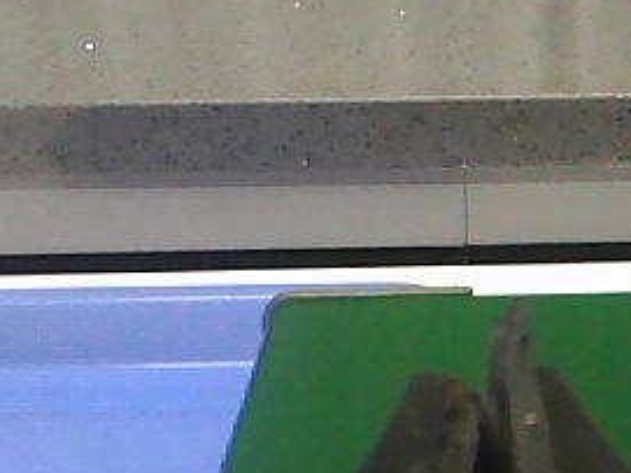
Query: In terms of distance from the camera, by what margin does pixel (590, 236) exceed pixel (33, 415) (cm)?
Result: 10 cm
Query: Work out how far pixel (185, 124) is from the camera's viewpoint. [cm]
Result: 61 cm
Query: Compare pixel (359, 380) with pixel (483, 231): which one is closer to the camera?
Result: Pixel (359, 380)
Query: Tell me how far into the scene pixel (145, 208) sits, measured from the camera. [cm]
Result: 64 cm
